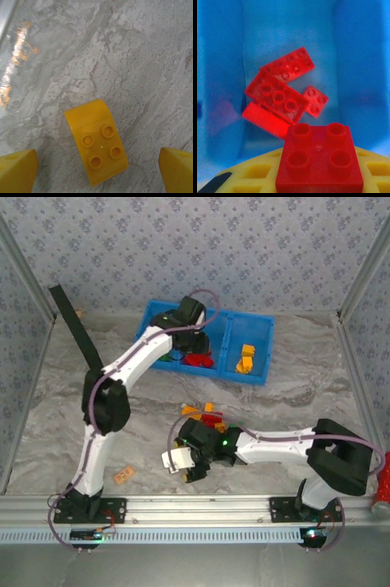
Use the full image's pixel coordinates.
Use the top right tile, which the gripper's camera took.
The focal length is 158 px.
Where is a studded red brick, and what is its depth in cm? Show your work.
Position in the image: (319, 160)
Opposite edges: (281, 158), (357, 158)
Size in pixels = 357 - 281 = 76 px
True size ≈ 3.3 cm
Distance from the camera = focal length * true size / size in pixels = 158 * 3.3 / 76 = 6.9 cm
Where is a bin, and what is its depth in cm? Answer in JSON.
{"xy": [362, 60], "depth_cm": 16.3}
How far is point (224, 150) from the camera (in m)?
0.125
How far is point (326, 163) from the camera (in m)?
0.065
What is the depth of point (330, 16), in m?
0.235
